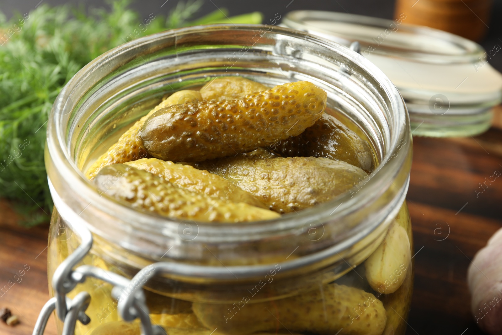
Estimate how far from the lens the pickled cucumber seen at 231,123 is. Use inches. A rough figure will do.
9 in.

